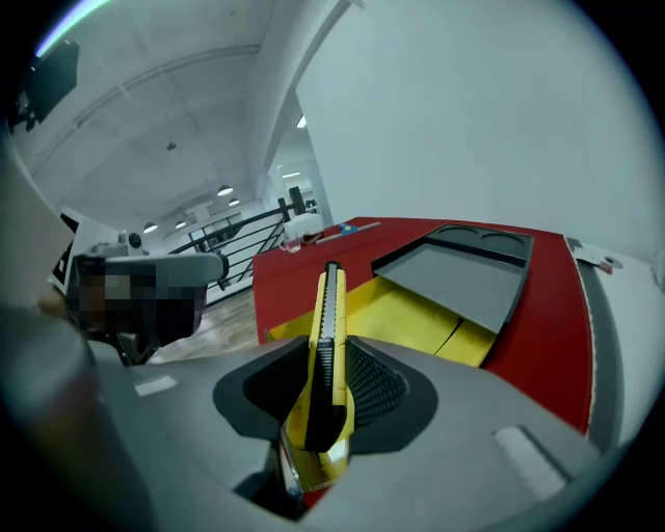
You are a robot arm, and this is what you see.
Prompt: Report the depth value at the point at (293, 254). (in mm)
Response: 668

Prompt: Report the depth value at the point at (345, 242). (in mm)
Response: 625

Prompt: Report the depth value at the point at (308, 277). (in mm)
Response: 430

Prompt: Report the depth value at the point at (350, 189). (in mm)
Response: 1039

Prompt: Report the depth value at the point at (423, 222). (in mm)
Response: 609

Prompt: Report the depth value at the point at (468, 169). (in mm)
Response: 404

